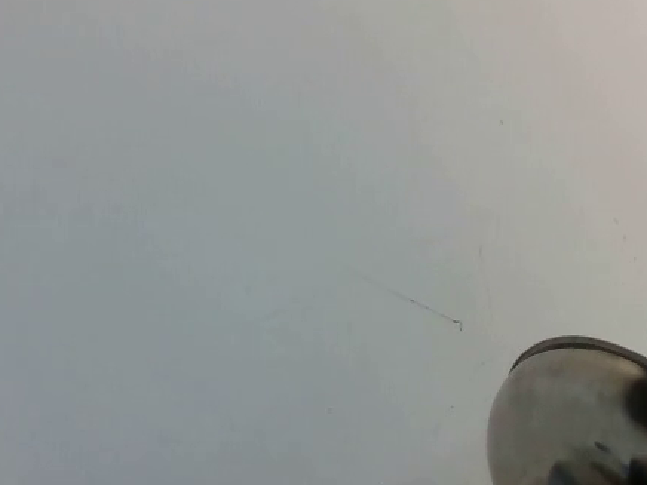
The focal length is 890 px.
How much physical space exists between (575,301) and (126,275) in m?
0.397

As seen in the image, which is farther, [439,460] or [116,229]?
[439,460]

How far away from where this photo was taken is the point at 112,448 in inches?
20.76

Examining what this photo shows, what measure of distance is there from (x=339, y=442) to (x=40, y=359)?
241mm

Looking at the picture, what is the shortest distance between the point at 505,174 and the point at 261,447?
0.272 meters

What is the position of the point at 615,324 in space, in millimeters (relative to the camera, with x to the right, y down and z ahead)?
(245, 70, 777)

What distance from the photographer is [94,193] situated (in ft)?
1.597

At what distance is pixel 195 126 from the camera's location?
520 mm

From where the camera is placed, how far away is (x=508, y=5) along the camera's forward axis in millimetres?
655

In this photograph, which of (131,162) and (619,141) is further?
(619,141)

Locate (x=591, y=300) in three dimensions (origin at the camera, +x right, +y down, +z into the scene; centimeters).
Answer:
(22.0, 4.8, 75.7)

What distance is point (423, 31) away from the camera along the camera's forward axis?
0.615 meters

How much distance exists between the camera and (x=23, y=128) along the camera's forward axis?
458 mm

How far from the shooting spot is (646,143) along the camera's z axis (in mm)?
763

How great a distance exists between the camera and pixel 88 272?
19.41 inches

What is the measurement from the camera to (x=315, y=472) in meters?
0.630

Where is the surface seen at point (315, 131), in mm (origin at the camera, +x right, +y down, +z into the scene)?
(-5, -71, 576)

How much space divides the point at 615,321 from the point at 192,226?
0.413 metres

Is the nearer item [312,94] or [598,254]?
[312,94]

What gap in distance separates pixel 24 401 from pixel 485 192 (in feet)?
1.197

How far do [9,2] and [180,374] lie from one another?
0.235 meters
